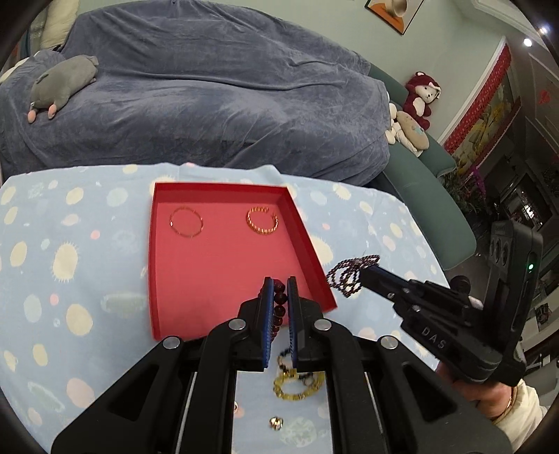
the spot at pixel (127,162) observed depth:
27 in
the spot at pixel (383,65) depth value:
55 in
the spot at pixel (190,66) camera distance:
32 in
